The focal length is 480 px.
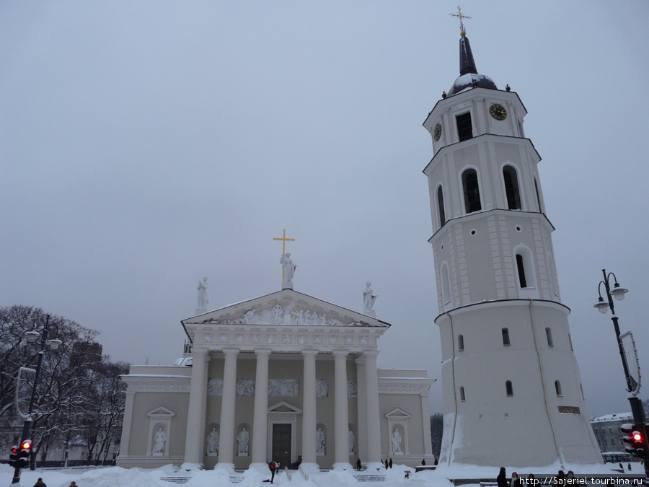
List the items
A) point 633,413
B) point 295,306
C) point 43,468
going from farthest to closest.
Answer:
point 43,468
point 295,306
point 633,413

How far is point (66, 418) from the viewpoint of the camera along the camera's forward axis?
38.6m

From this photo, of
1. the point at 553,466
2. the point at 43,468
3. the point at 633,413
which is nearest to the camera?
the point at 633,413

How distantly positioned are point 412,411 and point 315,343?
10166 millimetres

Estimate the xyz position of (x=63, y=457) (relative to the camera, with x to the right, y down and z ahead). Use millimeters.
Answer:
(-32431, 26571, 60094)

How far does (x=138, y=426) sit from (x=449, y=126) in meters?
29.4

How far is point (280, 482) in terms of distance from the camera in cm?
2452

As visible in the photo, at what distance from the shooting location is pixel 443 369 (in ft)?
95.8

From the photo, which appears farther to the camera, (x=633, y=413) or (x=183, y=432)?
(x=183, y=432)

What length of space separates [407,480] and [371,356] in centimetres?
1019

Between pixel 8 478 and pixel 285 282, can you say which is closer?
pixel 8 478

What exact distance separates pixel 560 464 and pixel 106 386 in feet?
156

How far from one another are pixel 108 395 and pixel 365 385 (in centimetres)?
3508

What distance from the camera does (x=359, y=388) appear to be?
1326 inches

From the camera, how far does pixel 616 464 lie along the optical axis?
30.5 m

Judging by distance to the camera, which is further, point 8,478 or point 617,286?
point 8,478

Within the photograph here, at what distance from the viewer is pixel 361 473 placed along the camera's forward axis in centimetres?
2694

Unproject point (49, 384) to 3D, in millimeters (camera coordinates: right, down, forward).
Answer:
(-20535, 10550, 36156)

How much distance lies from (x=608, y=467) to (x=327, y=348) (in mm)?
16636

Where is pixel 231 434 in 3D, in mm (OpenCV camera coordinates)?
(-5566, 11478, 29094)

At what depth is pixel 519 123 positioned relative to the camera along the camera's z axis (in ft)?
107

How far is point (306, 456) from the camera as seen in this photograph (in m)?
28.9

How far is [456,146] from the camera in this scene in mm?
31281
